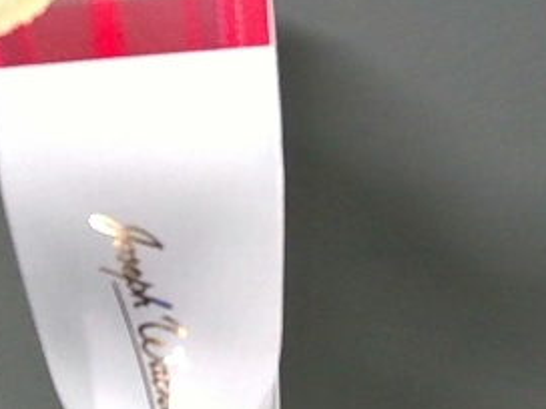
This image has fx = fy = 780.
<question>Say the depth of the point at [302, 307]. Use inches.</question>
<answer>approximately 9.7 in</answer>
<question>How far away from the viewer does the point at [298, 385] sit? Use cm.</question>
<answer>approximately 25.6 cm</answer>
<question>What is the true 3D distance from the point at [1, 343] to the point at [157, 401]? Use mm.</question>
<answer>approximately 169 mm</answer>
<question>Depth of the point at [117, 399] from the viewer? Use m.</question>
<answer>approximately 0.110 m</answer>
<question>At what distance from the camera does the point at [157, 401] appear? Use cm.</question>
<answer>approximately 10.9 cm</answer>
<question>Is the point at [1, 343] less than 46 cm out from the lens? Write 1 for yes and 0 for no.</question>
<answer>1</answer>
